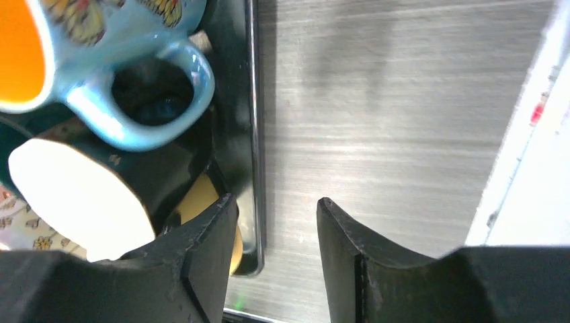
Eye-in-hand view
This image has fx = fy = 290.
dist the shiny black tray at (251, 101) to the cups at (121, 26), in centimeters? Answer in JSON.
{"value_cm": 10.5}
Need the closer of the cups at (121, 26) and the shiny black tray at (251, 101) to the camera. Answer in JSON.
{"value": "cups"}
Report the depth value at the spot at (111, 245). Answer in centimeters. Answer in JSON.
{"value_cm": 17.0}
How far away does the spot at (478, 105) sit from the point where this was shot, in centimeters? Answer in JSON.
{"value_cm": 17.9}
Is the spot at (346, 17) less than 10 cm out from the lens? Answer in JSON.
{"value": false}
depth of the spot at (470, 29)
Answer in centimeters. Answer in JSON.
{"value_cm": 15.8}
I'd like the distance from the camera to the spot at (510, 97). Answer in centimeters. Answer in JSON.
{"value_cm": 17.1}
